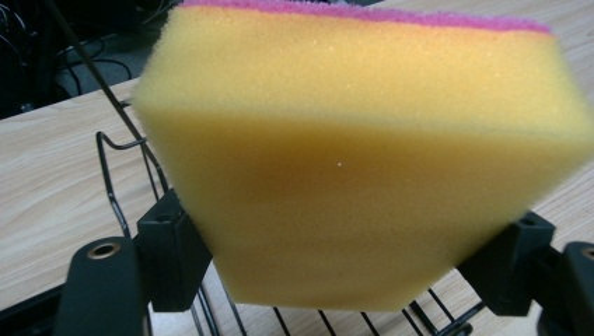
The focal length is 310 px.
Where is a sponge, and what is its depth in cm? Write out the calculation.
Pixel: (363, 132)
Endpoints: (154, 144), (571, 173)
Size in the image = √((571 − 154)² + (173 − 144)²) = 418 px
Physical size ≈ 5.8 cm
Distance from the camera = focal length × physical size ÷ size in the image = 310 × 5.8 ÷ 418 = 4.3 cm
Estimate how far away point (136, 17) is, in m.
1.28
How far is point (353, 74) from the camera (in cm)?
4.1
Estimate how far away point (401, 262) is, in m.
0.07
